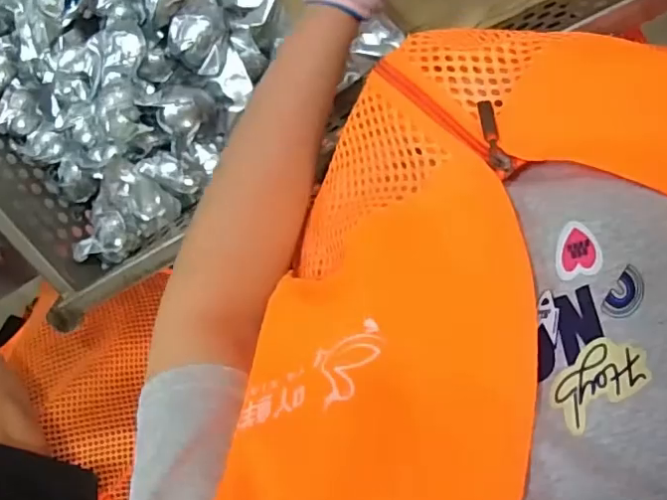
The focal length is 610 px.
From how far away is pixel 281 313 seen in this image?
0.286m

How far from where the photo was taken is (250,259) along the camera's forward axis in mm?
359

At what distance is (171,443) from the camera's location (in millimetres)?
280

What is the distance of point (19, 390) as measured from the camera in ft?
1.639

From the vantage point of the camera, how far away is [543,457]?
0.179 meters

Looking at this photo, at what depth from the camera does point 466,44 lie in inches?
12.07

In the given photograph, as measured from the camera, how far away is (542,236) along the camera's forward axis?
0.231 metres

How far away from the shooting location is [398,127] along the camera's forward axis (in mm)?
312
